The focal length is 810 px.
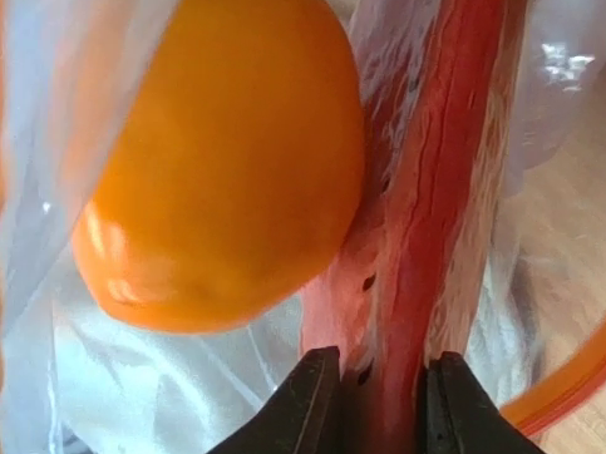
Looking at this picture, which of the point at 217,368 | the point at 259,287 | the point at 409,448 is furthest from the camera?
the point at 217,368

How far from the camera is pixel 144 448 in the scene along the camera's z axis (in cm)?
29.9

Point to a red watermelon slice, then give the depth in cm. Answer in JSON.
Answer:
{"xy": [444, 100], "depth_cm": 13.5}

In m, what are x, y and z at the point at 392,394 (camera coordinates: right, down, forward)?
(0.014, 0.027, 0.127)

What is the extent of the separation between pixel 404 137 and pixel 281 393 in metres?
0.05

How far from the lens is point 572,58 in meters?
0.19

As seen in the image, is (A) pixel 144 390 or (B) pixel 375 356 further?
(A) pixel 144 390

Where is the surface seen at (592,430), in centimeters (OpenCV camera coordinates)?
(9.4, 6.6, 25.1)

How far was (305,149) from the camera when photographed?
0.14 m

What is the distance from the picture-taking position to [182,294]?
0.471 feet

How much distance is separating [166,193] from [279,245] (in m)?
0.02

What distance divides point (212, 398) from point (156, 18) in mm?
158

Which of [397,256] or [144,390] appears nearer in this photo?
[397,256]

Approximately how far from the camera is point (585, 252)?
22.2cm

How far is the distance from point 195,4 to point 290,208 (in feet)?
0.13

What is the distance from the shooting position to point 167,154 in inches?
5.40

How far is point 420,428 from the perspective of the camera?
0.418 ft

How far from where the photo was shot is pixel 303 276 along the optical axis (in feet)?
0.50
